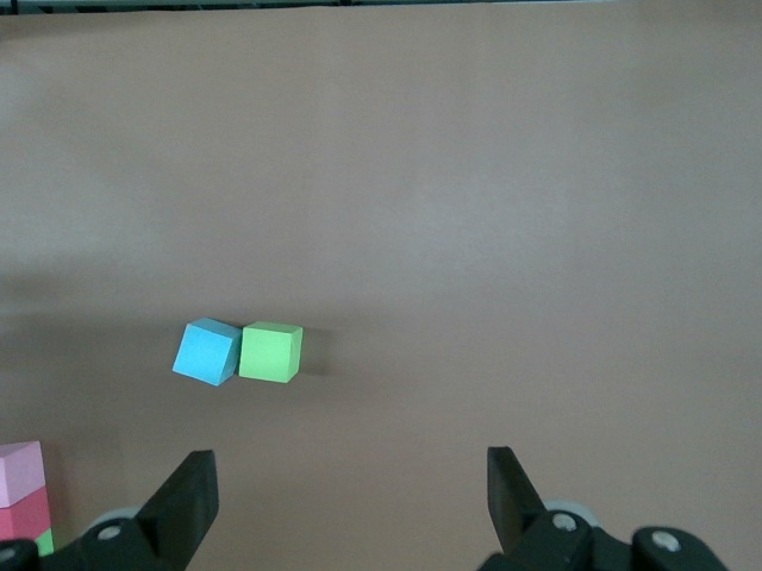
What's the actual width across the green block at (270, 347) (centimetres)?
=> 6.8 cm
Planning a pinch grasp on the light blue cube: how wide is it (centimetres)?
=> 7.1 cm
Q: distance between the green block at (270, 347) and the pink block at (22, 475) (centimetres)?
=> 37.1 cm
